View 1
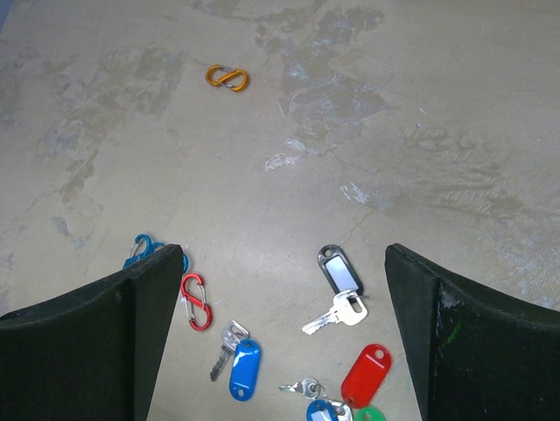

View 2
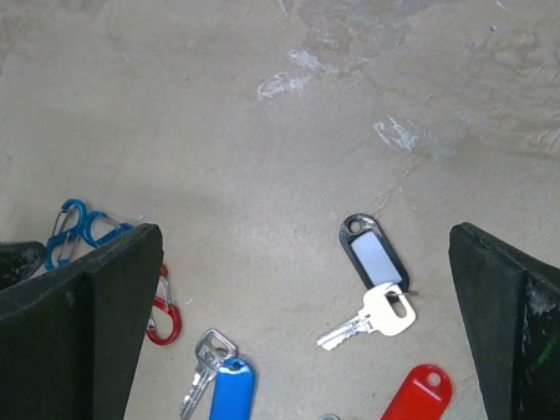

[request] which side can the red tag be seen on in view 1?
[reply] right
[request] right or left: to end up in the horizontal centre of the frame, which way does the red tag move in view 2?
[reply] left
